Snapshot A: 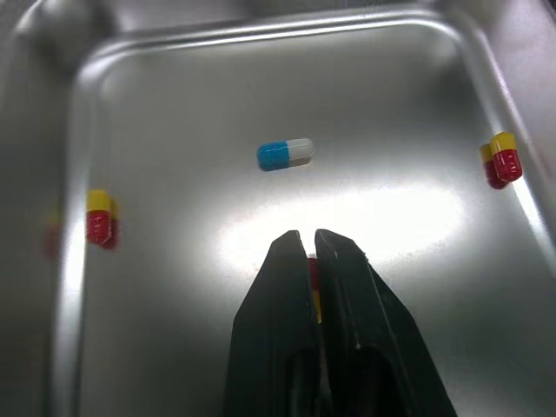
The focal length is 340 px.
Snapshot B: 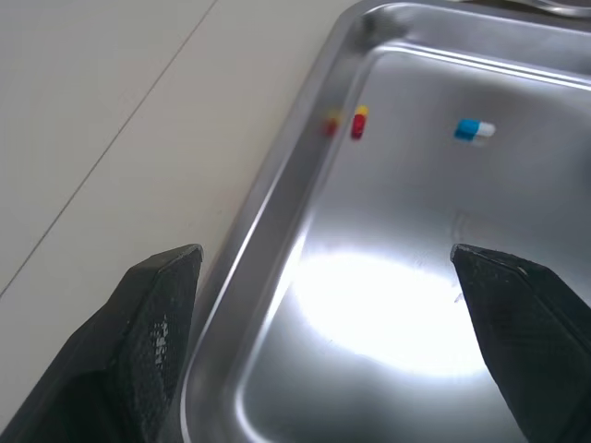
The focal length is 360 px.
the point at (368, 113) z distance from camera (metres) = 0.230
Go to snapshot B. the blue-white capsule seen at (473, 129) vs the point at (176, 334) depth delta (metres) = 0.138
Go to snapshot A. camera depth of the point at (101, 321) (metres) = 0.109
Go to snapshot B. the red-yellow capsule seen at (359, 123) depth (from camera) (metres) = 0.220
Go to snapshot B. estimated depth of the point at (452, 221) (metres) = 0.192
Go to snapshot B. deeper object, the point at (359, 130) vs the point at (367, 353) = point at (359, 130)
